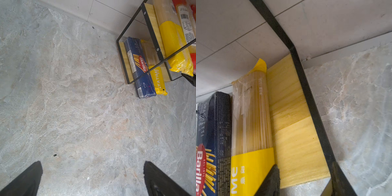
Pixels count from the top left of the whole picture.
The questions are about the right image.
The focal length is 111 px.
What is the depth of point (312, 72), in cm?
19.9
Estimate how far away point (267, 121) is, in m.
0.18
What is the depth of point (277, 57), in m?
0.21
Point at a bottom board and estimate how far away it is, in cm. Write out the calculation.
Location: (295, 135)
Opposite edges: (274, 64), (305, 182)
Size in the image = sqrt((305 - 274)^2 + (182 - 64)^2) = 122 px
Physical size: about 19.4 cm
Depth = focal length * physical size / size in the image = 111 * 19.4 / 122 = 17.7 cm
